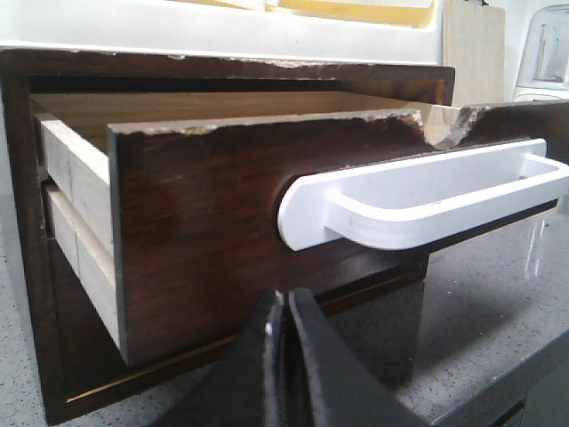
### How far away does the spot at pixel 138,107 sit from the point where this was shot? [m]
0.272

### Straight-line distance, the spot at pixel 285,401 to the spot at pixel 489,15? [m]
1.364

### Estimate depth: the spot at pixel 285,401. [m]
0.105

